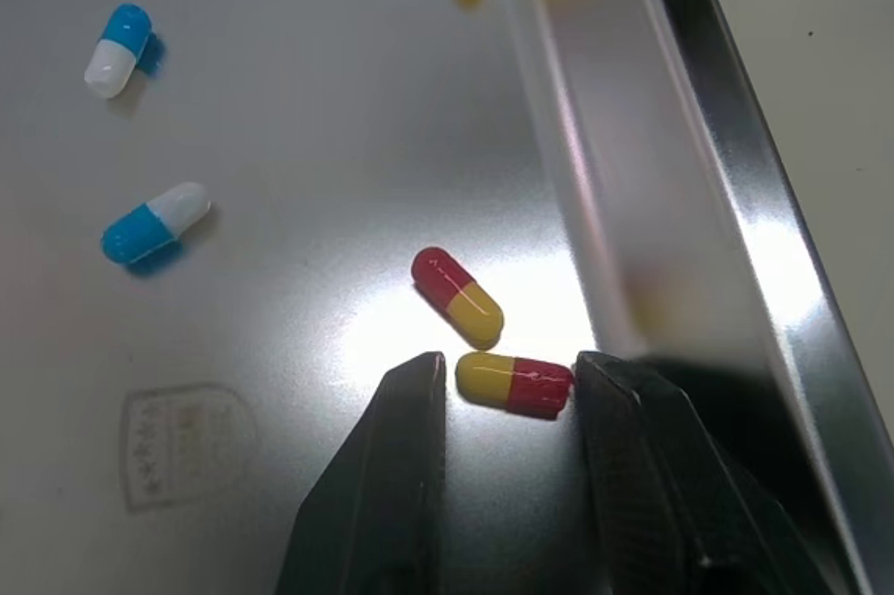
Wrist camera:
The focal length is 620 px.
the blue-and-white capsule near (161,219) distance from lens - 4 inches
